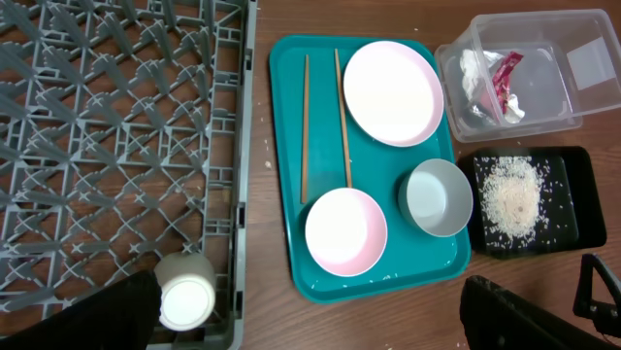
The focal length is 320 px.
**Which way must you shift to be aligned with the pink bowl located at [345, 222]: left or right?
A. left
B. right**
B.

